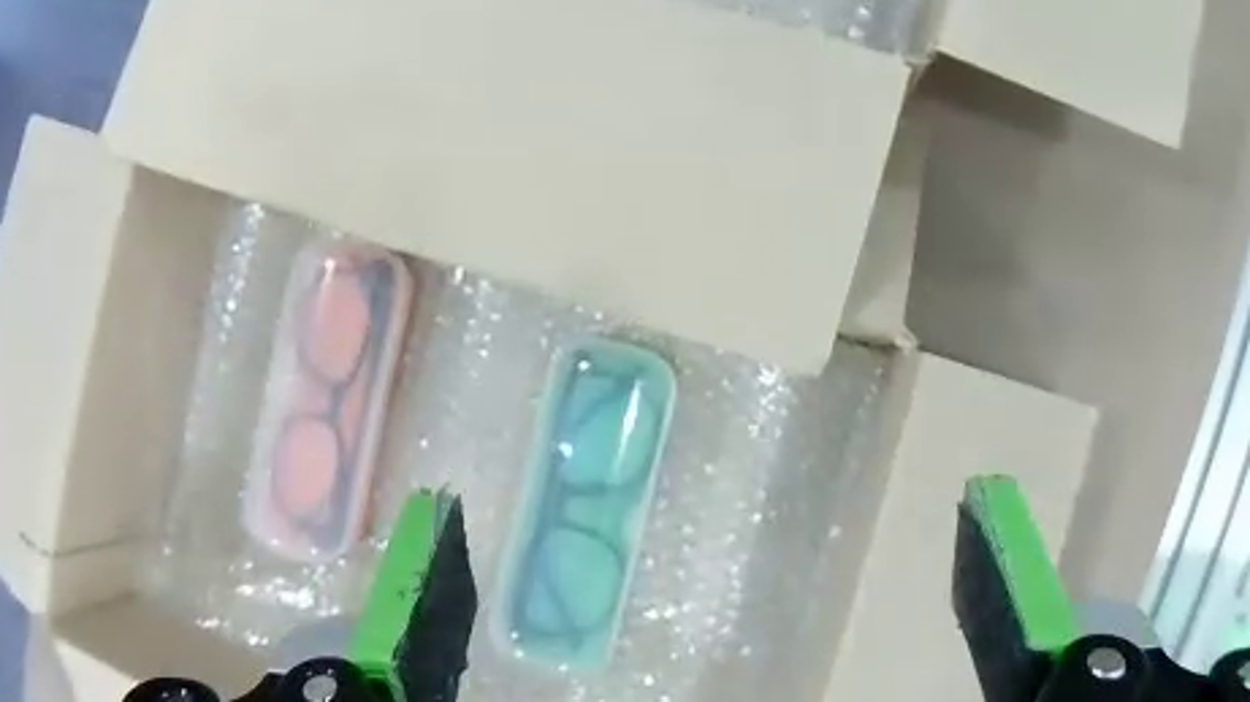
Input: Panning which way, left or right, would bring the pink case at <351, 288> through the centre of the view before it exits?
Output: left
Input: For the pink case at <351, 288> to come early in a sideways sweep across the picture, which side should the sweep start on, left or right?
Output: left
